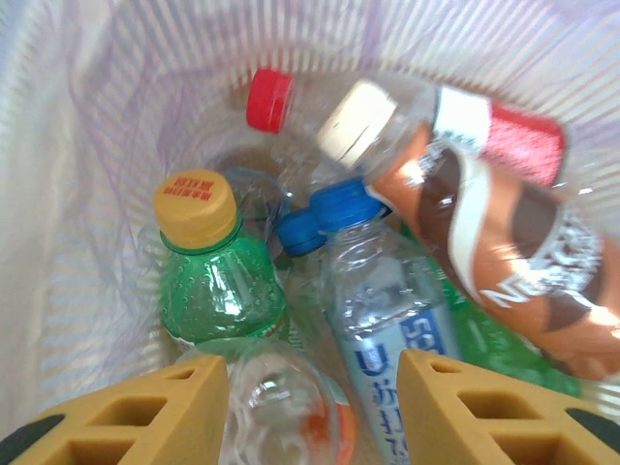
The camera is separated from the point at x=329, y=228 by 18 centimeters.
The estimated distance from the point at x=523, y=188 to the point at x=77, y=135 is 15 centimeters.
The picture puts the point at x=575, y=184 at a depth of 22 centimeters.
For the point at x=77, y=135 versus the point at x=253, y=136, the deeper object is the point at x=253, y=136.
The range from the camera to the point at x=523, y=188 is 15 centimeters.
The point at x=566, y=219 lies at roughly 14 centimeters from the camera.
The distance of the point at x=329, y=228 from the point at x=575, y=184 is about 15 centimeters.
